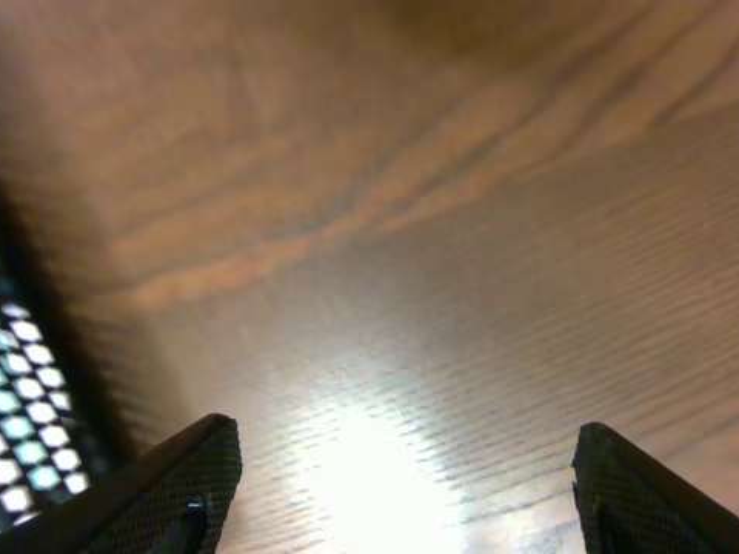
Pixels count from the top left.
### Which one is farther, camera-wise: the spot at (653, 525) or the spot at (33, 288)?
spot at (33, 288)

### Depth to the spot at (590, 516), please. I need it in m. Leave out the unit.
0.085

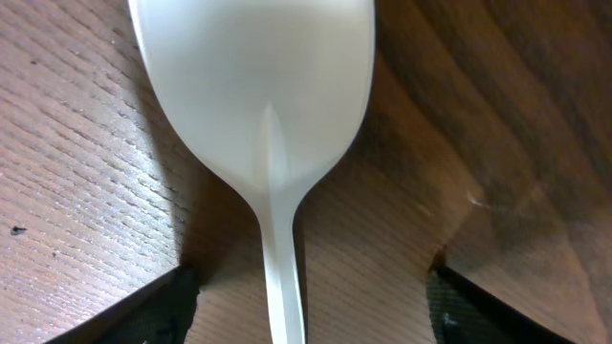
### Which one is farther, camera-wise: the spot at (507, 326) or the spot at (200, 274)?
spot at (200, 274)

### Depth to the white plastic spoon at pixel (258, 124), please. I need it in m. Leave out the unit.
0.060

